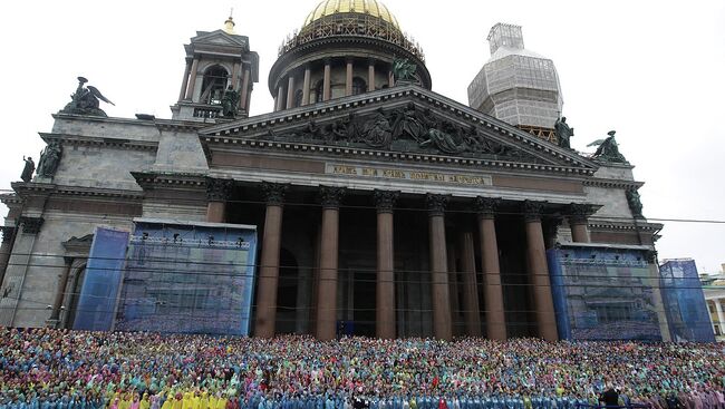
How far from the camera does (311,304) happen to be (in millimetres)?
26094

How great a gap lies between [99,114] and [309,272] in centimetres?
1903

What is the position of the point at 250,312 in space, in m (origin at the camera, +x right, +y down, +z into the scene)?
(-5.20, 5.02, 21.88)

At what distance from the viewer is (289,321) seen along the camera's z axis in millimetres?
27422

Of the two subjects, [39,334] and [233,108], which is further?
[233,108]

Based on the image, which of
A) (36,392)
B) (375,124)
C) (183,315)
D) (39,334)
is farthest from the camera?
(375,124)

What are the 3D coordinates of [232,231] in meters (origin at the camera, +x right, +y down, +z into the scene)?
(-6.22, 1.28, 22.58)

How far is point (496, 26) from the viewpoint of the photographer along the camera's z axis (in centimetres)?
5356

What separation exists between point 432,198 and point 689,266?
1637 cm

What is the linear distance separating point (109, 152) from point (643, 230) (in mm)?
38627

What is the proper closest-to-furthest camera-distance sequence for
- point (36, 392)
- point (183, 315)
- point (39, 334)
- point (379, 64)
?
point (36, 392) < point (39, 334) < point (183, 315) < point (379, 64)

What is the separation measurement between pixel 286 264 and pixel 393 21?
28944 mm

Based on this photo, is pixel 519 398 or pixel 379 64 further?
pixel 379 64

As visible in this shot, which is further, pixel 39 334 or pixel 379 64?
pixel 379 64

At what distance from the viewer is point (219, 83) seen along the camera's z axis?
120 feet

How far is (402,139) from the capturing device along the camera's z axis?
2645 cm

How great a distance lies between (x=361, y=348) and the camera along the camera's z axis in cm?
1847

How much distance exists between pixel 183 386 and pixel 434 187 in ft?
54.8

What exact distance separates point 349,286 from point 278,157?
9.29m

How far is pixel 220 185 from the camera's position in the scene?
2386cm

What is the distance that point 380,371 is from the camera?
15.6 metres

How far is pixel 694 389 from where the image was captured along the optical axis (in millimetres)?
14172

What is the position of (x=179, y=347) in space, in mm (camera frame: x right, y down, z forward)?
(-6645, 5171, 17078)
